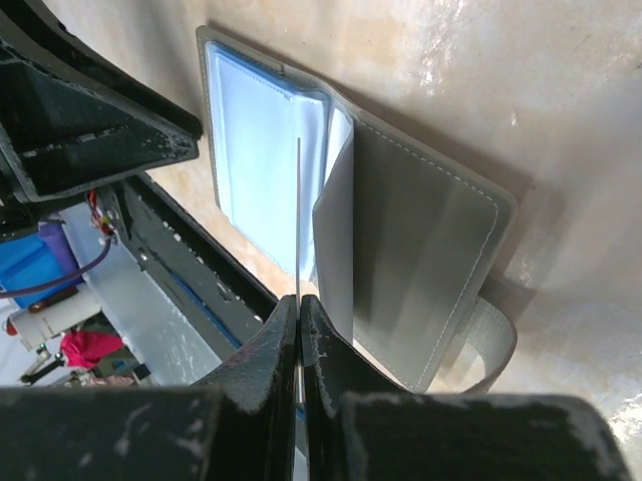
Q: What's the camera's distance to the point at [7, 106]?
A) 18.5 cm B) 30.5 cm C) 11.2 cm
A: A
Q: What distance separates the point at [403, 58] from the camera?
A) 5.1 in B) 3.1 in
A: A
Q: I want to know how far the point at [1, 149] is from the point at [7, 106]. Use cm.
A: 1.9 cm
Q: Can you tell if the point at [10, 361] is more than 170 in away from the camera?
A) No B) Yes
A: A
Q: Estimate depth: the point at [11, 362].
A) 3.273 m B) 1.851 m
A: A
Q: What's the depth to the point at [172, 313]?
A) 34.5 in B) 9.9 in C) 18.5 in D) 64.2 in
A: C
